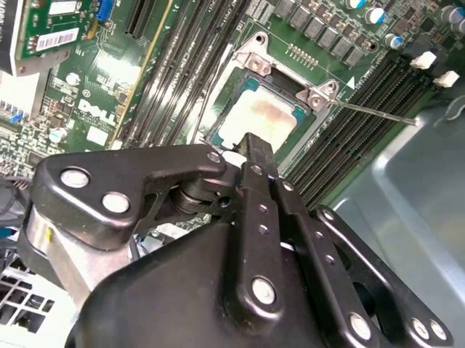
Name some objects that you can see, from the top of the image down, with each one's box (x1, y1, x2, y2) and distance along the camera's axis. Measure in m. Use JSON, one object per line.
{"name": "black memory slot", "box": [164, 0, 249, 145], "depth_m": 0.167}
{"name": "green circuit board", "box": [0, 0, 465, 176], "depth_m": 0.192}
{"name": "green circuit board", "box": [17, 0, 99, 59], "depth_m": 0.120}
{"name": "black memory slot", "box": [144, 1, 227, 145], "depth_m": 0.172}
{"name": "silver cylindrical capacitor", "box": [365, 7, 386, 25], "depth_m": 0.158}
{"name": "silver cylindrical capacitor", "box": [384, 33, 404, 49], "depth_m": 0.165}
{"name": "black memory slot", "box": [287, 57, 432, 208], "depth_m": 0.185}
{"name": "blue connector", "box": [9, 110, 23, 124], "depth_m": 0.194}
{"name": "silver cylindrical capacitor", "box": [49, 128, 68, 144], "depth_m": 0.205}

